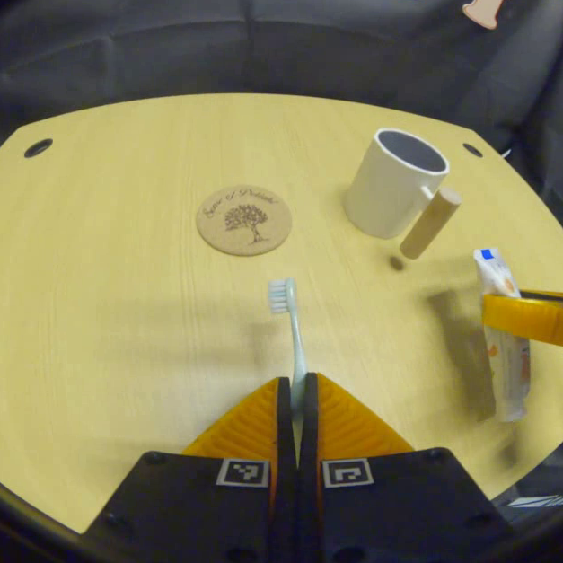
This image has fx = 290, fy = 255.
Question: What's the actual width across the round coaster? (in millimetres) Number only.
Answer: 106

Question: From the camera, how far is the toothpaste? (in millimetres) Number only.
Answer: 179

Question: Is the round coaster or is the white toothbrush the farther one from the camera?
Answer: round coaster

